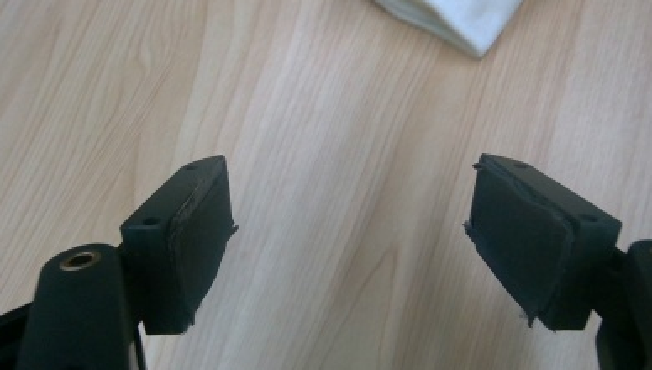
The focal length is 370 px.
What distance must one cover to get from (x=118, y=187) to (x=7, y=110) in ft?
0.33

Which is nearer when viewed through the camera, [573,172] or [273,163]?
[573,172]

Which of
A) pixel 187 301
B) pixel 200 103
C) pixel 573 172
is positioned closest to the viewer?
pixel 187 301

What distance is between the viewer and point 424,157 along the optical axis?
143 mm

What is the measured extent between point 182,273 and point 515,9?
154mm

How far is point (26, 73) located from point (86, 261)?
210 mm

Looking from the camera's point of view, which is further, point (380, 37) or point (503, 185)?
point (380, 37)

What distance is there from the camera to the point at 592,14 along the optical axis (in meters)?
0.14

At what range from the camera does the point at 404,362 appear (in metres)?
0.12

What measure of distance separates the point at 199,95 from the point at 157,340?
11.3cm

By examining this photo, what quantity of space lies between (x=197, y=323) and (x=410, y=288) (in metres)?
0.09

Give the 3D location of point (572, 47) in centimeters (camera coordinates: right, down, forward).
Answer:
(9.6, -5.4, 14.2)

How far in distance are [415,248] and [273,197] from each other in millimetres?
62

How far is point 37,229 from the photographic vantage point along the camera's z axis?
7.15 inches

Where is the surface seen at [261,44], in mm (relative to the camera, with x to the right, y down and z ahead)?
(-32, -69, 179)

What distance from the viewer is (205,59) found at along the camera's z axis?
0.607 ft

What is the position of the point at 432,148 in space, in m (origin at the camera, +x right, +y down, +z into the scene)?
(0.042, -0.014, 0.144)

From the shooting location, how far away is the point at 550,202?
0.08 metres

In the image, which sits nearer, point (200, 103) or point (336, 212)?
point (336, 212)

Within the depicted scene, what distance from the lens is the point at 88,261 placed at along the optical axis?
73mm

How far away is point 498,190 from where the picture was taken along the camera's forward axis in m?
0.09

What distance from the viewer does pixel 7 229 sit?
0.19m

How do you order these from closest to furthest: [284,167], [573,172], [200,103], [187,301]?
[187,301] → [573,172] → [284,167] → [200,103]
